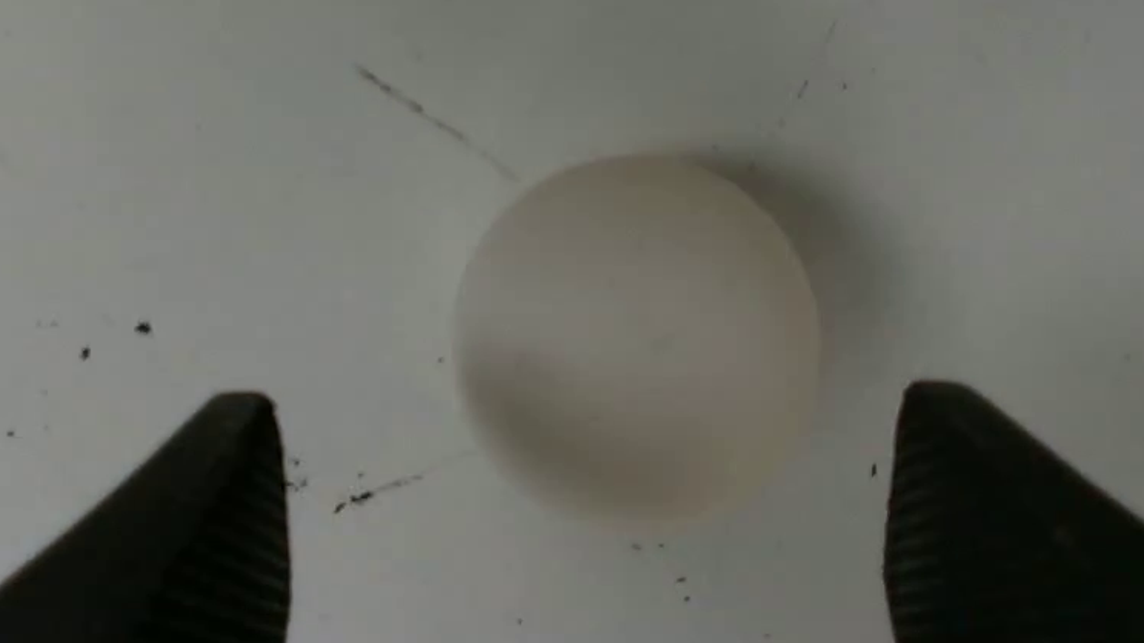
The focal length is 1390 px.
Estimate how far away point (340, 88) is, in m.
0.166
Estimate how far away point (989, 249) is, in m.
0.181
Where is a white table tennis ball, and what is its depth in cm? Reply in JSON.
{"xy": [634, 317], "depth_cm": 17.5}
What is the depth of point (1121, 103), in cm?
18.0
